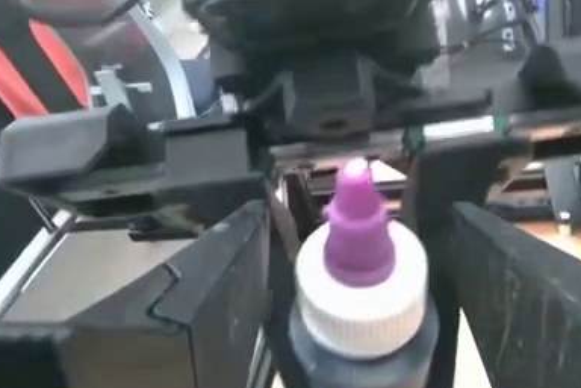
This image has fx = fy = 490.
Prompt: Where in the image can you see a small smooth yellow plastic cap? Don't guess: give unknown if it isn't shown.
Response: unknown

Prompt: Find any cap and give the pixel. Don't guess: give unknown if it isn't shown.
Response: (356, 290)

